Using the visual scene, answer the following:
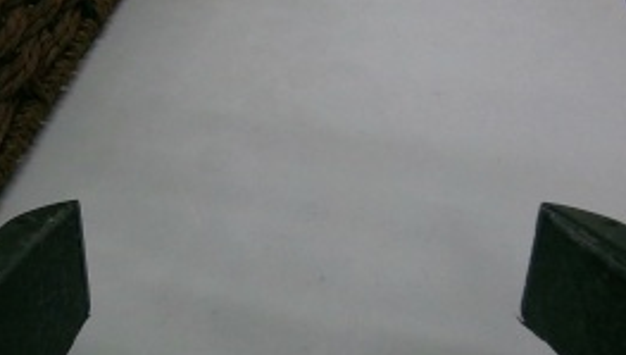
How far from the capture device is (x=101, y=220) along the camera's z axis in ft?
0.542

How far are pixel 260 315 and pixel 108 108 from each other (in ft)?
0.344

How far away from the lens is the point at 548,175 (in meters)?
0.194

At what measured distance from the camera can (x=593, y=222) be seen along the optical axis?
0.288 ft

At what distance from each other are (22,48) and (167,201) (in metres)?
0.078

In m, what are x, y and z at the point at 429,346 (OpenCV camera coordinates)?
(0.033, 0.048, 0.150)

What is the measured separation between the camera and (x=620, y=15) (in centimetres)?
25.9

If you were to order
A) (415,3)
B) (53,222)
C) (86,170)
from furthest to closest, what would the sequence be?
(415,3)
(86,170)
(53,222)

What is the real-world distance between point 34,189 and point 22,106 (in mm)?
32

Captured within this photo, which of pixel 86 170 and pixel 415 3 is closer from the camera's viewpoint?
pixel 86 170

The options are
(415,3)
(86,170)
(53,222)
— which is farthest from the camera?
(415,3)

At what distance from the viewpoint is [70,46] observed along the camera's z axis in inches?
8.01

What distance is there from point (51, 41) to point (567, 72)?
8.32 inches

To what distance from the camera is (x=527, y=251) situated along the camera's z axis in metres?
0.173

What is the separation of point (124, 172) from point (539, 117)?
159mm

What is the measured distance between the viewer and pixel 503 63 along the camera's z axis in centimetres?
23.1

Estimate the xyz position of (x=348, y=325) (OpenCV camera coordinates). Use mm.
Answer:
(10, 43, 151)

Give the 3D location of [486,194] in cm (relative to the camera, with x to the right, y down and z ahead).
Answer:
(5.9, 0.6, 18.6)

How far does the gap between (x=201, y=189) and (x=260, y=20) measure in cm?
9.8

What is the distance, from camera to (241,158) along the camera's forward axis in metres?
0.186

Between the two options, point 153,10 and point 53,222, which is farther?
point 153,10

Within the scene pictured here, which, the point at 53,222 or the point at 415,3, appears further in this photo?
the point at 415,3

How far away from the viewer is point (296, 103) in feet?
0.675
